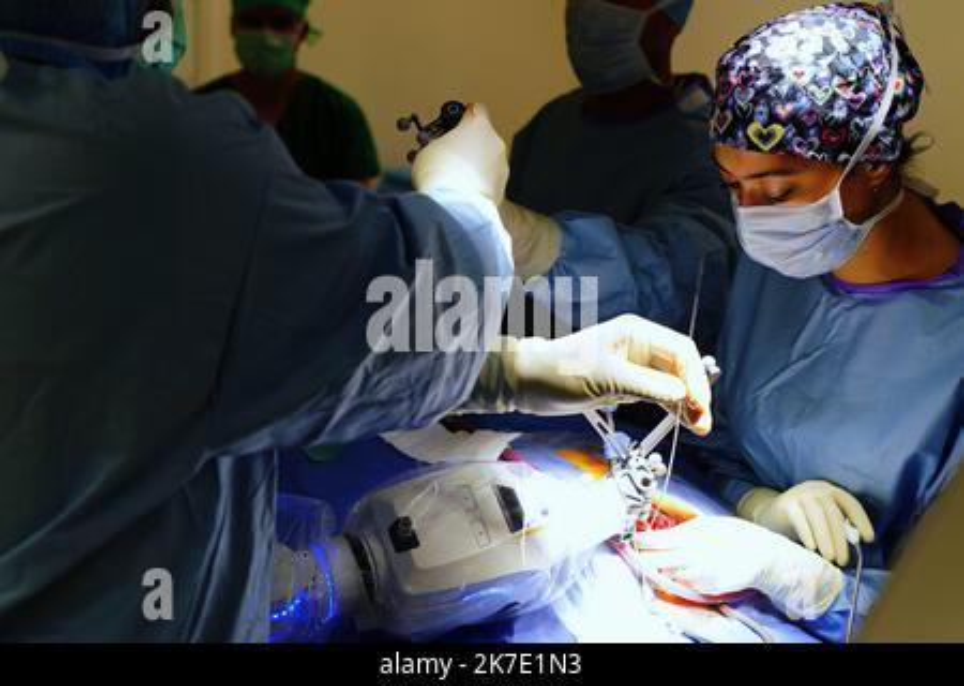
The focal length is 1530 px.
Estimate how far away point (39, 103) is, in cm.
146.8
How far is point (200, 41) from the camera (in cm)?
164.0
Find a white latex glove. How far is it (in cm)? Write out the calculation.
Location: (596, 374)
Edge pixels: (480, 376), (705, 369)
Span in the image = sqrt((705 - 480)**2 + (376 - 369)**2) = 225 px
Real span ~ 25.5 cm
Depth = focal length * real span / span in the image = 1530 * 25.5 / 225 = 173.4 cm
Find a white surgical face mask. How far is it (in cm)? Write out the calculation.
Location: (819, 219)
Edge pixels: (774, 269), (898, 54)
Span in the image = sqrt((898 - 774)**2 + (269 - 54)**2) = 248 px
Real span ~ 29.7 cm
Depth = focal length * real span / span in the image = 1530 * 29.7 / 248 = 183.2 cm
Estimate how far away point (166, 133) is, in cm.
145.6
